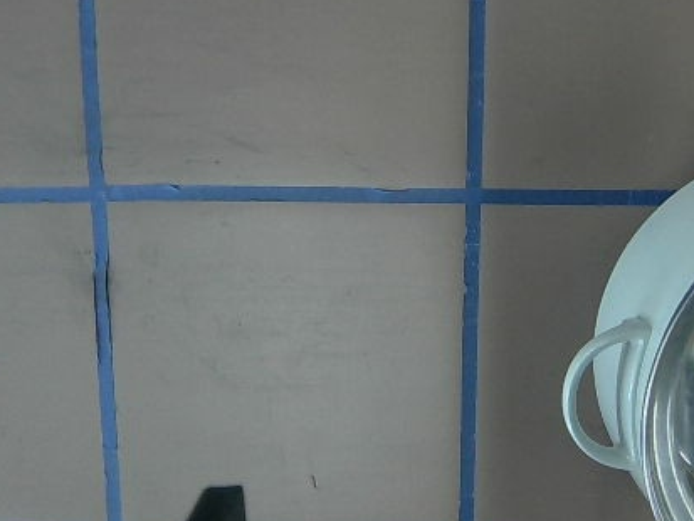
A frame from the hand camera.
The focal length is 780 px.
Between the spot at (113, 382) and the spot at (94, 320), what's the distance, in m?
Around 0.044 m.

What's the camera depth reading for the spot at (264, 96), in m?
0.489 m.

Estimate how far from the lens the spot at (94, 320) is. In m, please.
It's about 0.534 m away.

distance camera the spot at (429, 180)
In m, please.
It's 0.487 m away.

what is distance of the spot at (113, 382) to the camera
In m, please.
It's roughly 0.541 m from the lens.

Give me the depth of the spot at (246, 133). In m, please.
I'd estimate 0.495 m.

